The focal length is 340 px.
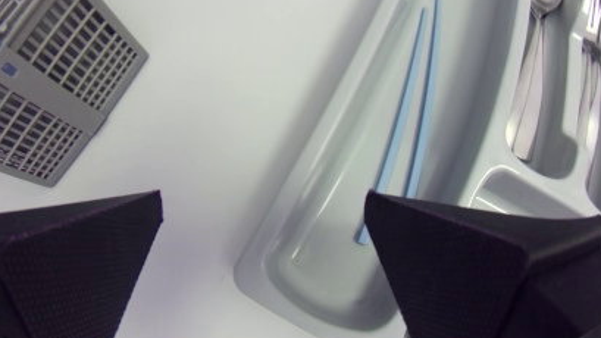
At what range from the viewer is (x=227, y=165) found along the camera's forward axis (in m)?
0.215

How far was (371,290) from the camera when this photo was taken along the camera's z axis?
187mm

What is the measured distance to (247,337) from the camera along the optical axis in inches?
7.46

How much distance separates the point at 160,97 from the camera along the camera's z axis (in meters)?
0.231

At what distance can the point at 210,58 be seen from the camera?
23.5 cm

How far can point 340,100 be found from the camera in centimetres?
16.9

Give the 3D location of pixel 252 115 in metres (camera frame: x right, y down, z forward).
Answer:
(-0.033, -0.036, 0.221)

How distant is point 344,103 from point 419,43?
0.097 metres

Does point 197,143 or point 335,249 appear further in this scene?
point 197,143

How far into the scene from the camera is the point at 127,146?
0.740 ft

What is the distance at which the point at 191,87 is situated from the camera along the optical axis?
0.758 ft

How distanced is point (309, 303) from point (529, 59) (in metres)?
0.228

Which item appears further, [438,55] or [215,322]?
[438,55]

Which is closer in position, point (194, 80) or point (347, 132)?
point (347, 132)

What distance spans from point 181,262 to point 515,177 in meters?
0.204

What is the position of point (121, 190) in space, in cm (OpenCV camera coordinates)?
(-12.8, 1.9, 21.8)

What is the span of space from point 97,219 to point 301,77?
184 millimetres

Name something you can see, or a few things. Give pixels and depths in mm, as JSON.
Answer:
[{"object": "basket", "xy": [46, 87], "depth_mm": 160}]
